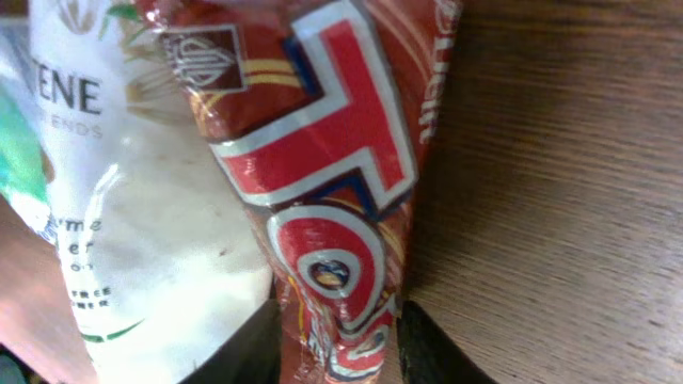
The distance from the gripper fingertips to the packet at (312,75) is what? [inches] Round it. Approx. 3 inches.
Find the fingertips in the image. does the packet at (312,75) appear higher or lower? Higher.
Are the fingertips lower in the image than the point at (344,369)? No.
